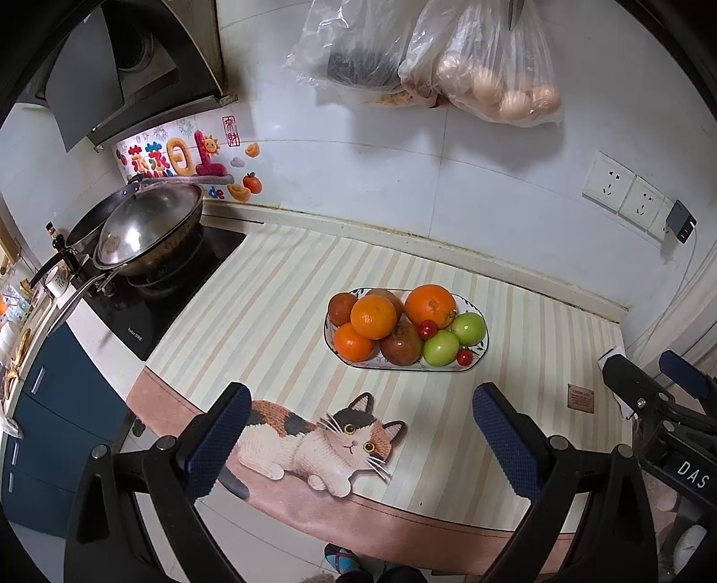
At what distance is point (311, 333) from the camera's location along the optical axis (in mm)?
474

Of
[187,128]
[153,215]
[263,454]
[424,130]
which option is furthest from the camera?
[187,128]

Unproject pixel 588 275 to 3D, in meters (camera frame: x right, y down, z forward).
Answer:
(0.493, -0.062, 0.439)

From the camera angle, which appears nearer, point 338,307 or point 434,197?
point 338,307

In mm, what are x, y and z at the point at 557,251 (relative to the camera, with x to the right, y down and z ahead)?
(397, -106, 443)

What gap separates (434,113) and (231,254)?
0.54 m

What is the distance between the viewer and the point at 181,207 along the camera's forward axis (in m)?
0.48

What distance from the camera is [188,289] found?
540 mm

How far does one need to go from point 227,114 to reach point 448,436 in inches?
30.11

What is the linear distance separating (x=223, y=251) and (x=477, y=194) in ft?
1.92

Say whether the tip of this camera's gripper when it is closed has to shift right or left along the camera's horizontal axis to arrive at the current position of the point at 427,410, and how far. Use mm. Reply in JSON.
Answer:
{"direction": "right", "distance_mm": 102}

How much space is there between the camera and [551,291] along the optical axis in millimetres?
503

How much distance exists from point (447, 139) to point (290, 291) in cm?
40.6

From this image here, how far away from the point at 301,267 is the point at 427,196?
0.972 feet

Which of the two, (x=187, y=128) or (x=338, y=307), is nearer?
(x=338, y=307)

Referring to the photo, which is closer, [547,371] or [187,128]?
[547,371]

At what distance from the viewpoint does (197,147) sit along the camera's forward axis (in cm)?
55.7

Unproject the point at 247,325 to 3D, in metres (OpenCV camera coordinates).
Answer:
(-0.211, 0.041, 0.485)

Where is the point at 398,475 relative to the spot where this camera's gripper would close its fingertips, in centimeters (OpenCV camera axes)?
(5.4, 20.2, 19.5)

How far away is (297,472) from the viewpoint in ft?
1.07

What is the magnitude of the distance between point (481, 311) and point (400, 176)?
0.29 metres

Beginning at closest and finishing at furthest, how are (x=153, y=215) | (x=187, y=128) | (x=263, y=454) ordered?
(x=263, y=454)
(x=153, y=215)
(x=187, y=128)

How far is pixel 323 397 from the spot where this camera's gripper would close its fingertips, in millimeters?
297

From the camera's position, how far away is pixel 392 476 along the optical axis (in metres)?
0.32

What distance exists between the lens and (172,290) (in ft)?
1.75

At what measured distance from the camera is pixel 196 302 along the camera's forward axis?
0.52 meters

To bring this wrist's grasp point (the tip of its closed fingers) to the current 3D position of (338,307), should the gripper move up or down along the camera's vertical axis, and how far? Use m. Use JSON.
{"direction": "up", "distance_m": 0.029}
